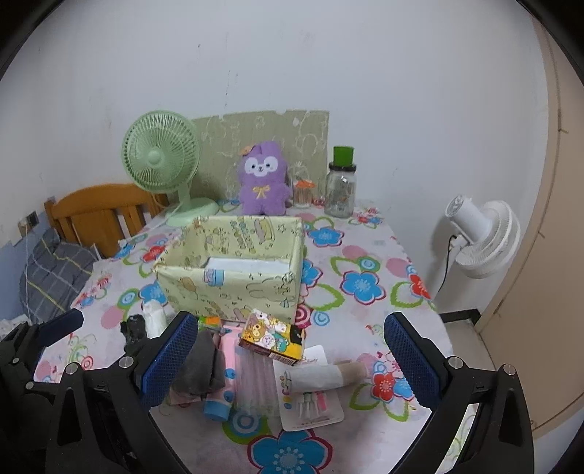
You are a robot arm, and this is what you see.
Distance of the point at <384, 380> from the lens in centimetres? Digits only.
22.6

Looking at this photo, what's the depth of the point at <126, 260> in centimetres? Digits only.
44.4

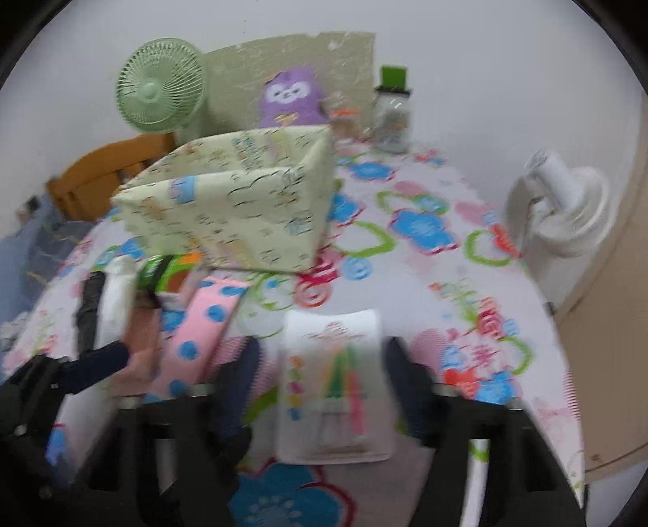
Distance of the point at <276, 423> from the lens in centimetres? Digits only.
13.4

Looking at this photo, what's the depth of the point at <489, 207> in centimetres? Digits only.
61.7

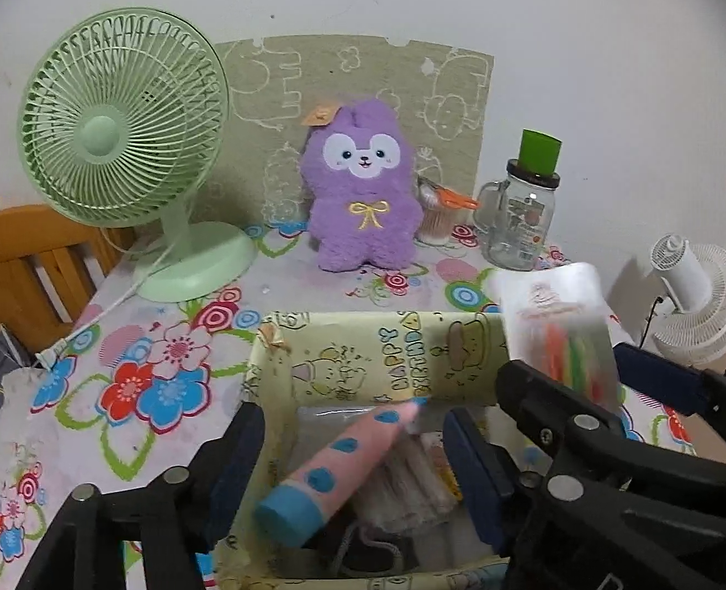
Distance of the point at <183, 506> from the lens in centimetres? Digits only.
6.3

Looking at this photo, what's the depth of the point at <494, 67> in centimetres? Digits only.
38.4

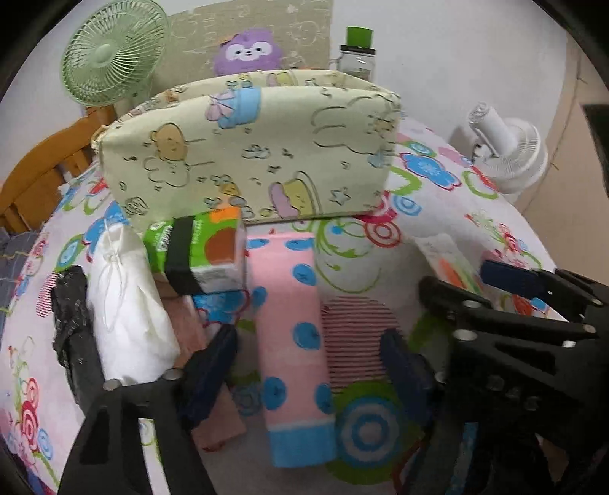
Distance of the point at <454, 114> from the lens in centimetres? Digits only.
52.5

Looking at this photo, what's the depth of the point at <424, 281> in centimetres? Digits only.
12.6

